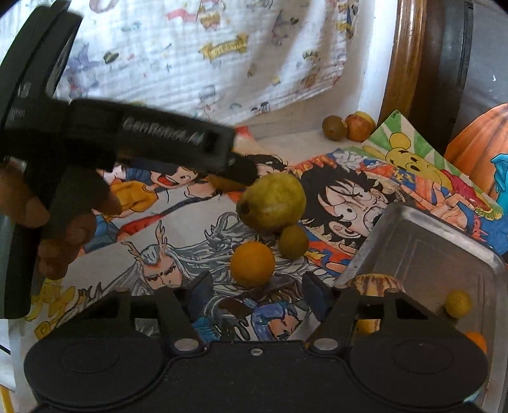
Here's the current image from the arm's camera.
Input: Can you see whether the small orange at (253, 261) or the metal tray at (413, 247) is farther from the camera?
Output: the metal tray
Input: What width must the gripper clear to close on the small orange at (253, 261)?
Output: 32 millimetres
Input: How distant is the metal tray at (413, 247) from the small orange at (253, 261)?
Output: 184 millimetres
